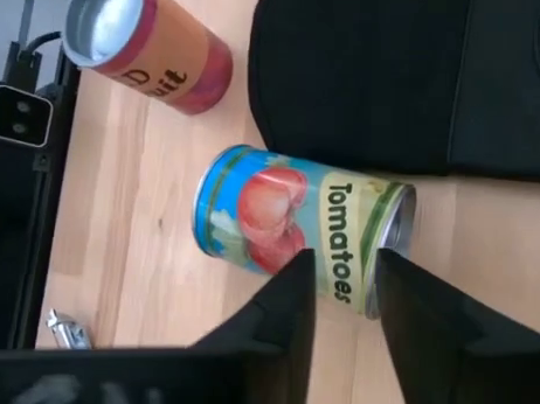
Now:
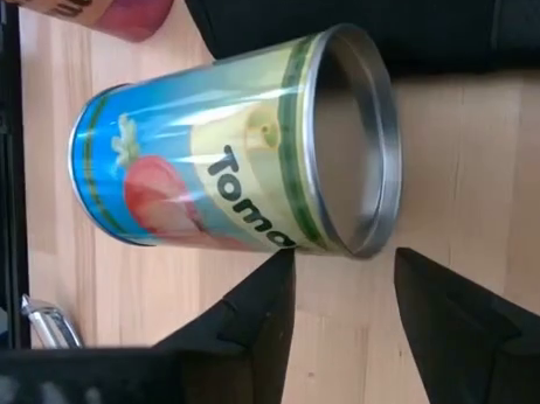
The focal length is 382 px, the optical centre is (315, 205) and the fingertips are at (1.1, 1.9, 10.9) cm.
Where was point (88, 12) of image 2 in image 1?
[172, 94]
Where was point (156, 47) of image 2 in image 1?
[205, 121]
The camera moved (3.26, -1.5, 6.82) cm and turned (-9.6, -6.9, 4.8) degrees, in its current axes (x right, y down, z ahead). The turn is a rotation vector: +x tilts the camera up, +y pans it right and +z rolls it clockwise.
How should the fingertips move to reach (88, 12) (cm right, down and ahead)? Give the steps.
Match in image 1: (172, 94)
Lens distortion: small
Without the rotation = (172, 94) rotated by (9.6, 6.9, -4.8) degrees = (204, 38)
Parallax in x = 204 - 88 = 116 px
Pixels from centre = 204 - 315 = -111 px
Depth = (focal length * move right - pixels from centre * move ahead) / parallax = (382 * 3.26 - (-111) * 6.82) / 116 = (1245.32 - (-757.02)) / 116 = 2002.34 / 116 = 17.3 cm
Right of the camera: about -10.4 cm
Down from the camera: about -8.9 cm
Offset = (right, down, depth) - fingertips = (-10.4, -8.9, 17.3) - (1.1, 1.9, 10.9) = (-11.5, -10.8, 6.4) cm
Between the fingers? no
